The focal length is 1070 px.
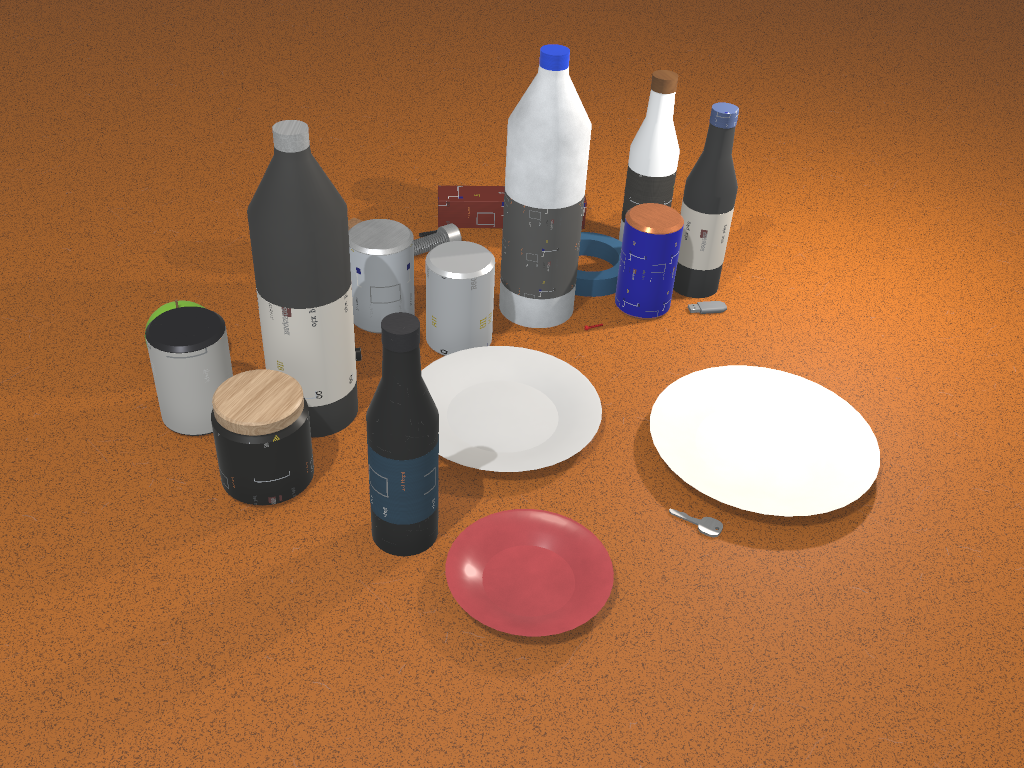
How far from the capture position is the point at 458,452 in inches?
40.82

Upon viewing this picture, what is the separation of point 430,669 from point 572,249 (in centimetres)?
51.8

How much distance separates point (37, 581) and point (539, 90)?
0.66m

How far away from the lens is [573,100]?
1.09m

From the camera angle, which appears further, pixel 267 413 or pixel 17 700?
pixel 267 413

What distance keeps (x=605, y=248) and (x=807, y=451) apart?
40.1 centimetres

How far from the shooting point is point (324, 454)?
3.428 feet

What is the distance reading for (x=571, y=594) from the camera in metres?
0.92

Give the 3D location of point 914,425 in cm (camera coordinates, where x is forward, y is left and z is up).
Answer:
(112.3, -42.3, -4.4)

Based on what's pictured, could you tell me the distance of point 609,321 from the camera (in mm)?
1247

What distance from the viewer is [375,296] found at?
117.1 centimetres

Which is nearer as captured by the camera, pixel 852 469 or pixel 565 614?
pixel 565 614

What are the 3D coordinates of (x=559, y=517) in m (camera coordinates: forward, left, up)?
(0.967, -0.043, -0.121)

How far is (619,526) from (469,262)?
329 millimetres

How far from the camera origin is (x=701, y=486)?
1007mm

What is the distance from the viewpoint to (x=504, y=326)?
1229mm
